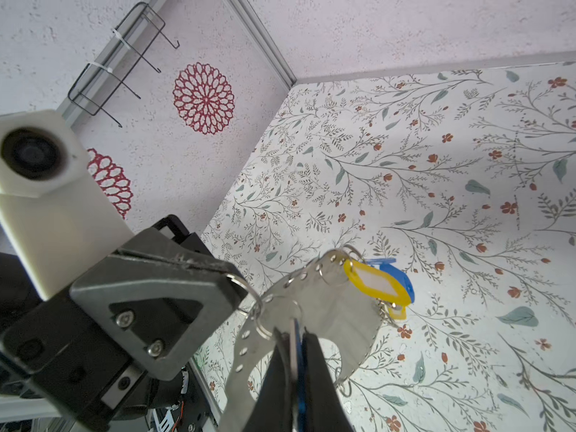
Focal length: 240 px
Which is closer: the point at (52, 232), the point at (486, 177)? point at (52, 232)
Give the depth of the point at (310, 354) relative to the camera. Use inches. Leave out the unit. 3.1
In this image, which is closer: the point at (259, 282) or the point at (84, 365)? point at (84, 365)
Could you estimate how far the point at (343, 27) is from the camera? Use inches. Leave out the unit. 21.3
